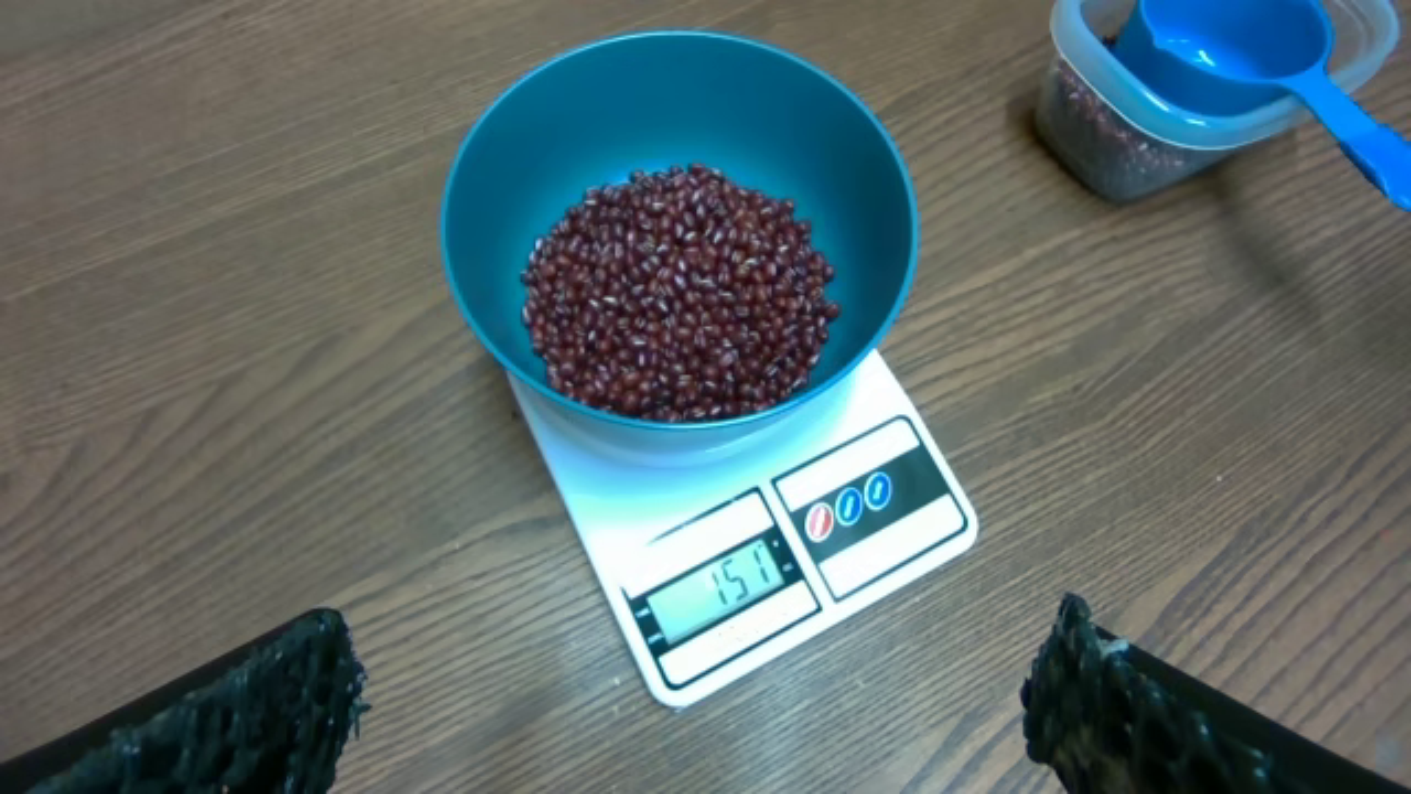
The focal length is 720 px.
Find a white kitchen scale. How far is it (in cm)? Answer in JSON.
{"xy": [761, 532], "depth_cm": 29.2}
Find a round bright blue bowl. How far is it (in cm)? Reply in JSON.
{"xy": [673, 98], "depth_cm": 30.2}
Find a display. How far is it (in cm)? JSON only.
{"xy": [737, 576], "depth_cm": 28.7}
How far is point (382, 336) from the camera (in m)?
0.340
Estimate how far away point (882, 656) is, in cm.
29.4
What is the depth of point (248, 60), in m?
0.405
